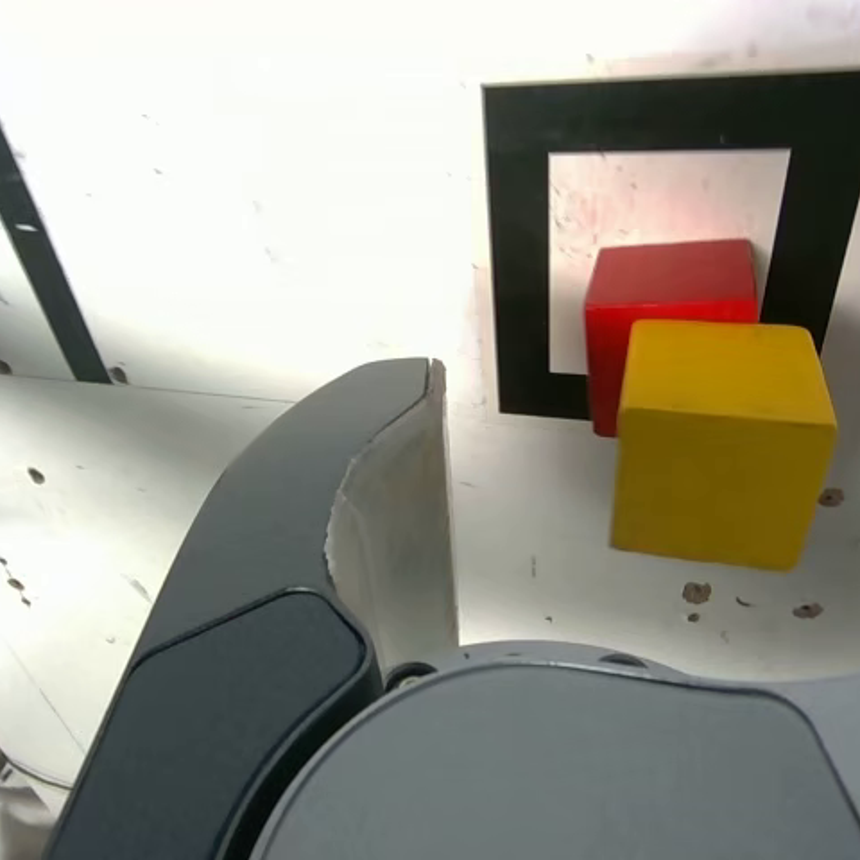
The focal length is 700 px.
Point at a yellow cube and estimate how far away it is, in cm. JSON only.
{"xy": [728, 439], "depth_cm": 13.7}
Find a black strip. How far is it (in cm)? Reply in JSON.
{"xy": [13, 196], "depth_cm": 25.5}
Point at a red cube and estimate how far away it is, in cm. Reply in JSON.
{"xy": [667, 282], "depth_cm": 17.7}
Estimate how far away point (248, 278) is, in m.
0.246
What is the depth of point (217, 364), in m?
0.274
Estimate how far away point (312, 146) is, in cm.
21.1
